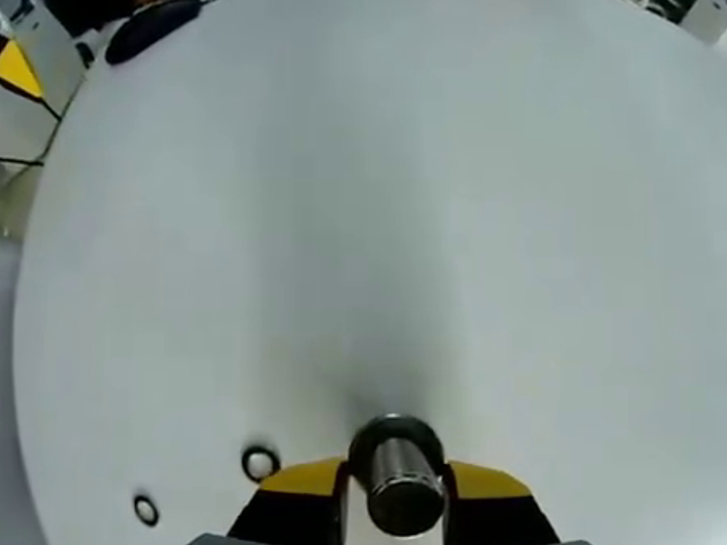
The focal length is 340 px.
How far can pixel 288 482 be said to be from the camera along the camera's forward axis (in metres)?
0.079

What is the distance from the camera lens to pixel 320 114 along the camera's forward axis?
0.184m

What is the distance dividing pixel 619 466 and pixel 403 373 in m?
0.124

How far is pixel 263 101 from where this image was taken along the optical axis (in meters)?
0.192

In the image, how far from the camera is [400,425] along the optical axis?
0.397 ft

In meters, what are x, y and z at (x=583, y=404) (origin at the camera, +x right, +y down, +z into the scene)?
(0.103, 0.059, 0.128)

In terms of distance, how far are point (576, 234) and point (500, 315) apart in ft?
0.213

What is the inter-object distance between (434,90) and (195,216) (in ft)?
0.509

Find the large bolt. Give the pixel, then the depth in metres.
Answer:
[404,479], 0.070 metres

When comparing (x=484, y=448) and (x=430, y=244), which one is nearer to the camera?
(x=484, y=448)

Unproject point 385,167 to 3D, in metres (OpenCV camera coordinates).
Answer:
(0.011, -0.053, 0.170)

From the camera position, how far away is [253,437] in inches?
5.24

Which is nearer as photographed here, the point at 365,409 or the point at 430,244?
the point at 365,409

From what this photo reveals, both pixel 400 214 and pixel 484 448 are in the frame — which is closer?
pixel 484 448

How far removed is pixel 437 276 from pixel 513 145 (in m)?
0.093

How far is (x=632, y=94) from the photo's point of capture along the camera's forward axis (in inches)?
7.57

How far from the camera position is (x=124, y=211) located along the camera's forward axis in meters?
0.175

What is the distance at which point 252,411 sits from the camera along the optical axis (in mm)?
137
